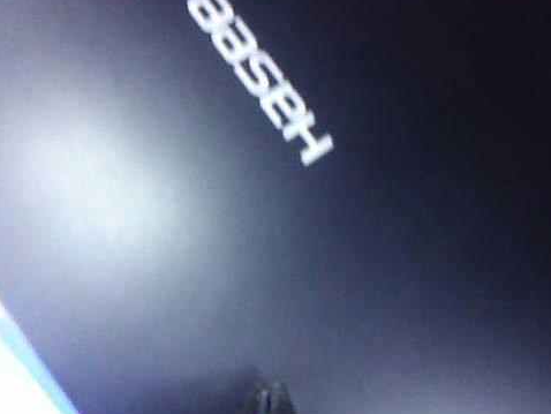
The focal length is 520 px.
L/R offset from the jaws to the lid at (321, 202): Right by 1cm.
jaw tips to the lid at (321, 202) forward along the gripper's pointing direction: 4cm.
